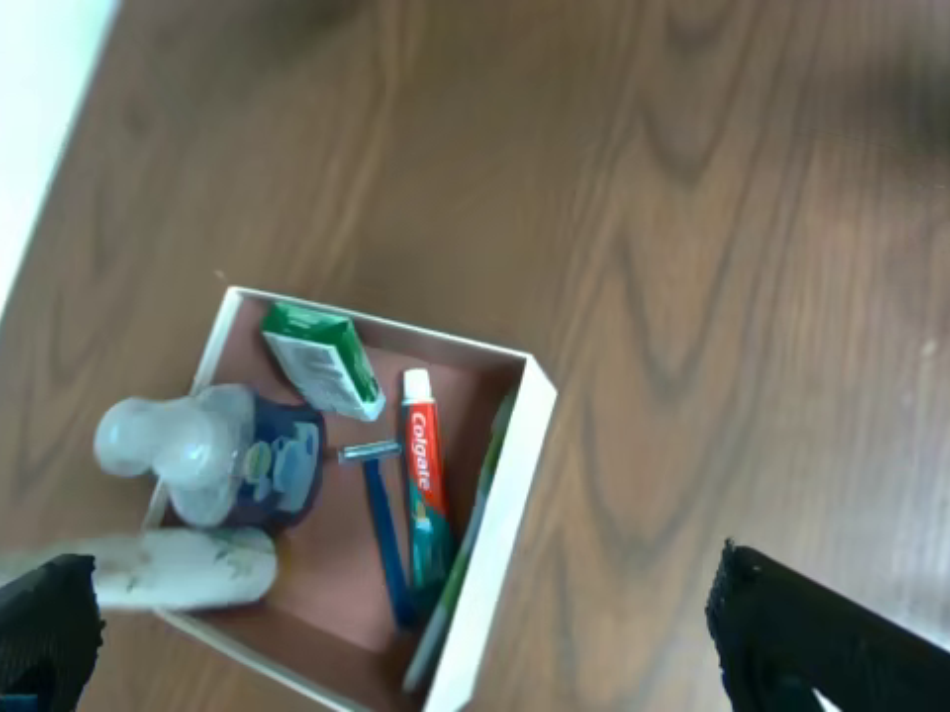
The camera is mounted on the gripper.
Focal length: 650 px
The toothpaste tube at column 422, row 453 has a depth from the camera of 40 cm.
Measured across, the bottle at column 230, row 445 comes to 8 cm.
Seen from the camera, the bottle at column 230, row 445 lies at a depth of 34 cm.
